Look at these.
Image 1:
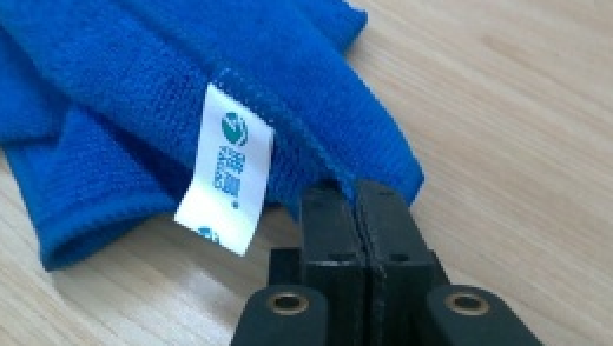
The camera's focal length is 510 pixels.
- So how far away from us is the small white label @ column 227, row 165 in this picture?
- 111 mm
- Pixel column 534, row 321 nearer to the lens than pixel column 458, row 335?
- No
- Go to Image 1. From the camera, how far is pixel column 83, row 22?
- 153 mm
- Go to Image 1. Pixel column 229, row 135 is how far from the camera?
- 110 mm
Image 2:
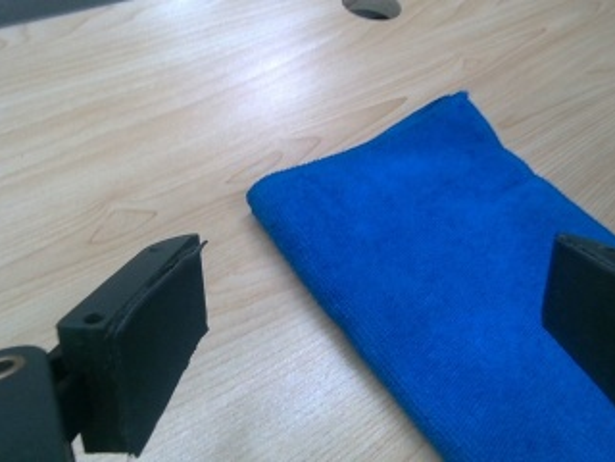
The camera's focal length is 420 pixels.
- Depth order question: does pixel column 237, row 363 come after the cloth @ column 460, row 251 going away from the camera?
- No
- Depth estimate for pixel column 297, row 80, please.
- 272 mm
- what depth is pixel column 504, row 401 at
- 155 mm
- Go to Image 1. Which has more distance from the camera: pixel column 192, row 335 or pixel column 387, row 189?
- Pixel column 192, row 335
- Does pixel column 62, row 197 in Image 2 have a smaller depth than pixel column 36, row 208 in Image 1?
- No
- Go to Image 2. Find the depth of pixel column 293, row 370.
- 165 mm
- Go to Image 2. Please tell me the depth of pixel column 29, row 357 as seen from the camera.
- 65 mm
